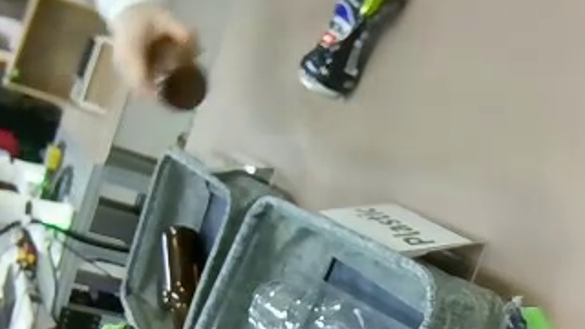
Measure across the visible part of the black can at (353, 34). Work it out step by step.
Real size ≈ 5.1 cm
Endpoints: (329, 20), (373, 45)
Apparent size = √((373 - 329)² + (45 - 20)²) = 51 px
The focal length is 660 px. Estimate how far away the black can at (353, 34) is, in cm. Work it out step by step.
Depth = focal length · real size / apparent size = 660 · 5.1 / 51 = 66.0 cm
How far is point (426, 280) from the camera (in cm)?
37.6
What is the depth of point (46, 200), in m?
2.264
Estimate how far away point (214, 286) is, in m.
0.648
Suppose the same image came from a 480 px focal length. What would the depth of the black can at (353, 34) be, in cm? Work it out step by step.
Depth = focal length · real size / apparent size = 480 · 5.1 / 51 = 48.0 cm
